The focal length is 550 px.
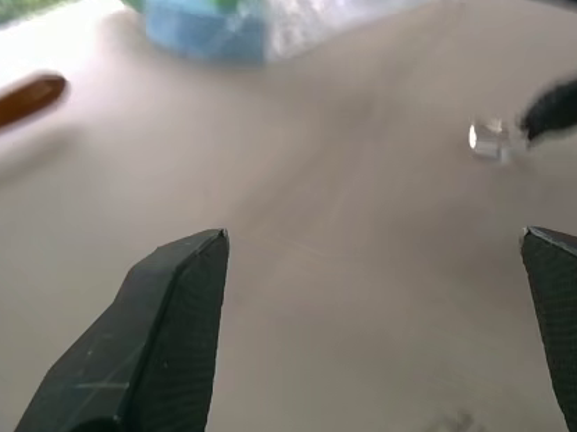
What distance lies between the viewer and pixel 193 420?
0.08m

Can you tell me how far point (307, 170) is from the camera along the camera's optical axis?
40.6 centimetres

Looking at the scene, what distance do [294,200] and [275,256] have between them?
0.05 metres

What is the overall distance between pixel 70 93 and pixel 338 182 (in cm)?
23.7

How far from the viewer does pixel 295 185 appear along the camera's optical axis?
392 mm

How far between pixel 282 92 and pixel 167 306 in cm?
42.9

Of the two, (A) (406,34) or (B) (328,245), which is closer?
(B) (328,245)

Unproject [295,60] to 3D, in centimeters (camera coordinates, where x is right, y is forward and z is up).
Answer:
(0.7, 52.2, 15.0)

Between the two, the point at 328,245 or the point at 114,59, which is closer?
the point at 328,245

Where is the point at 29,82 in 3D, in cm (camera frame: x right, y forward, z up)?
(-19.1, 41.2, 9.9)

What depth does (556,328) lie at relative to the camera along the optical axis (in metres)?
0.09

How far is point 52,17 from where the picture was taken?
55.1cm

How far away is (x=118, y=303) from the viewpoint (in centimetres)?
7.2

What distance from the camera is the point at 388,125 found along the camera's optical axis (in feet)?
1.48

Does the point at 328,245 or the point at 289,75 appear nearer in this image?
the point at 328,245

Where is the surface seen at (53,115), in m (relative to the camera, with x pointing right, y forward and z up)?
(-0.183, 0.434, 0.078)

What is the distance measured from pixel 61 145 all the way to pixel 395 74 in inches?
11.81

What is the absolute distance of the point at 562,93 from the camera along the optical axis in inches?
12.83

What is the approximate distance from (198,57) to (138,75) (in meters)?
0.06

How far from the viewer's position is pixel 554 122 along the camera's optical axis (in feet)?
1.08

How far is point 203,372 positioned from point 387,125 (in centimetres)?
39.4
